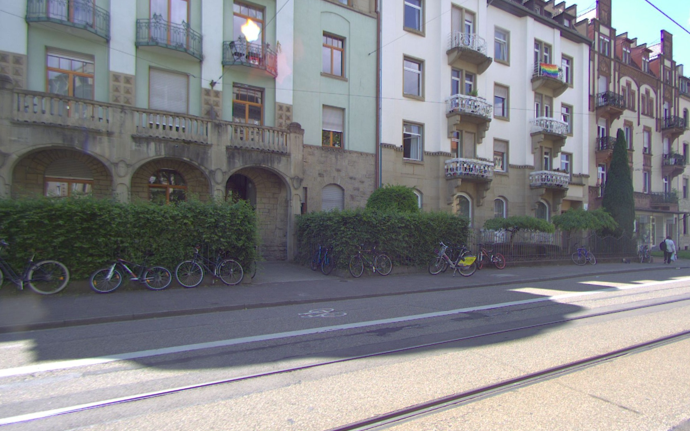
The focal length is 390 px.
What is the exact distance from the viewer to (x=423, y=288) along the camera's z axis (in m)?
10.3

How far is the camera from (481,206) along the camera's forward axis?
23.9 m

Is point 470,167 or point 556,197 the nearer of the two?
point 470,167

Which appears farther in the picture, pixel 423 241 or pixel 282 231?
pixel 282 231

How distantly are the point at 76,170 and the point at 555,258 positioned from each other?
65.6 feet

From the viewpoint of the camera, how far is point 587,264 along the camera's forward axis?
55.4 ft

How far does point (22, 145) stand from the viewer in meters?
11.4

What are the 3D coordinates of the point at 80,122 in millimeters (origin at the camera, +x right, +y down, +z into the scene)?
(-8220, -2787, 12083)

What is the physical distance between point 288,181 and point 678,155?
1599 inches

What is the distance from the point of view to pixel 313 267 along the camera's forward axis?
13447 millimetres

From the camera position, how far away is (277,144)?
15347 millimetres

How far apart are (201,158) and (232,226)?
4689 mm

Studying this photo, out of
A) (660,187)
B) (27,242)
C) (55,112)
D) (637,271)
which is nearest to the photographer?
(27,242)

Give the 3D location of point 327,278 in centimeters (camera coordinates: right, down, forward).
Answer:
(-52, 176, 1117)

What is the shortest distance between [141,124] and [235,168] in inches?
147

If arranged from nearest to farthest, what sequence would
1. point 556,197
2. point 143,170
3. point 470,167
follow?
point 143,170
point 470,167
point 556,197

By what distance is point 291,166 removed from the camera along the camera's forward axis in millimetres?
15633

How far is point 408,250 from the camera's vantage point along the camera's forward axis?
1360 cm

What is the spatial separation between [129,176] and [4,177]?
3533 millimetres

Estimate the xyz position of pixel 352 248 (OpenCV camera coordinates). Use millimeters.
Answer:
(237, 1036, 12462)

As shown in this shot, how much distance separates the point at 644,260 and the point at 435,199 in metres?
11.8

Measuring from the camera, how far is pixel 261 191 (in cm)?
1657

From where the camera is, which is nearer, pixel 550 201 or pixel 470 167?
pixel 470 167
